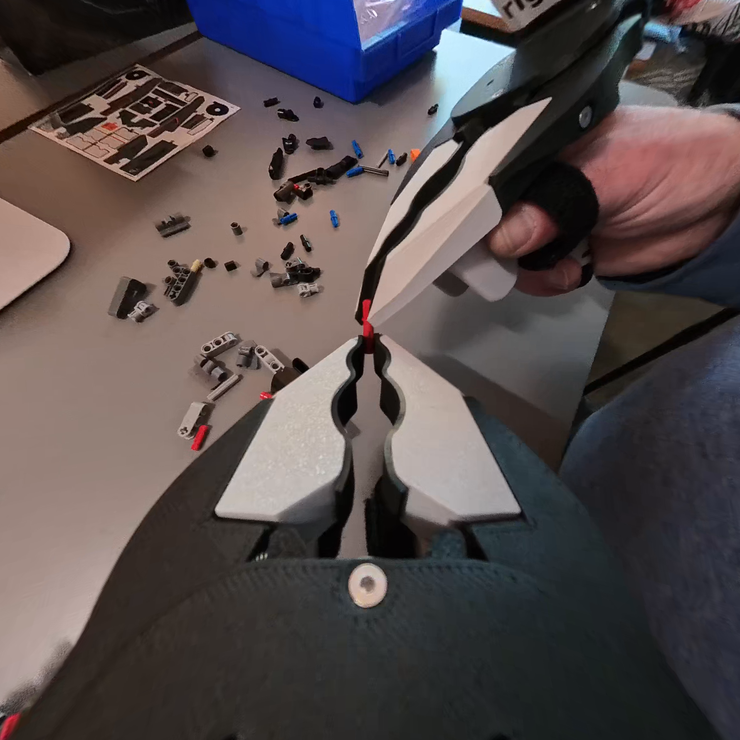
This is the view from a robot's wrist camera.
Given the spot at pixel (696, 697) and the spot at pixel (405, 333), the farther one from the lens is the spot at pixel (405, 333).
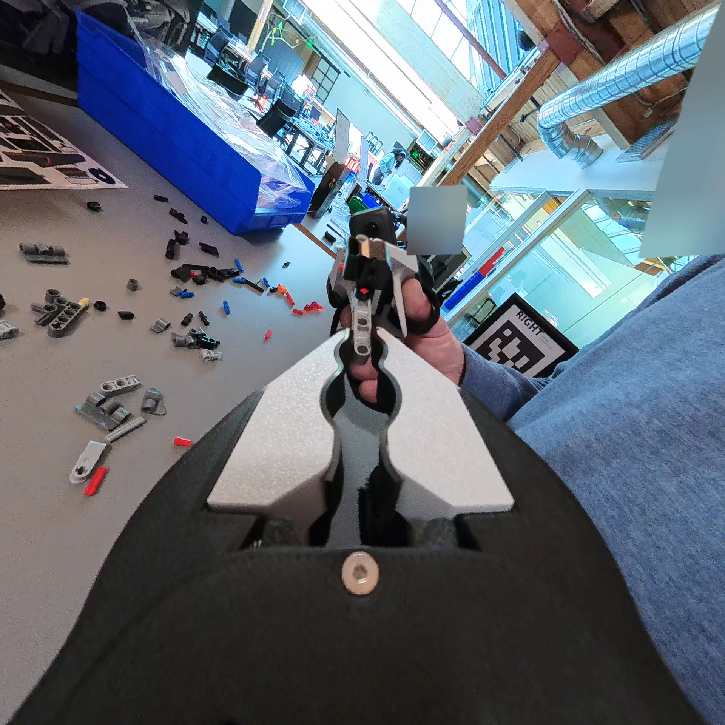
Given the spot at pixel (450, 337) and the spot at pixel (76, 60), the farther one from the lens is the spot at pixel (76, 60).
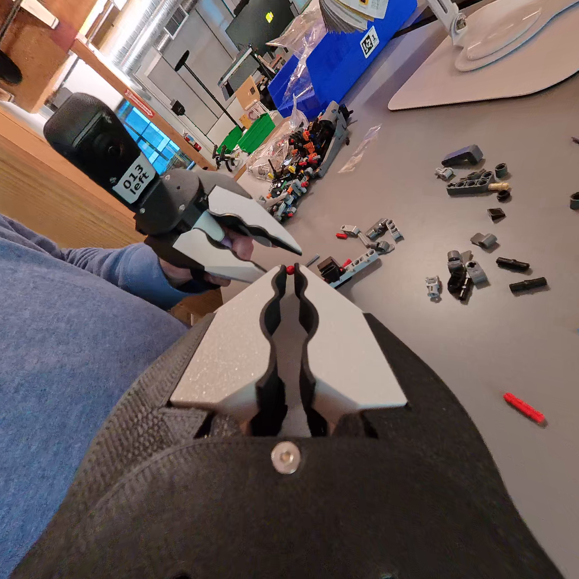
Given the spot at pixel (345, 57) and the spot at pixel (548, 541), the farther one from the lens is the spot at pixel (345, 57).
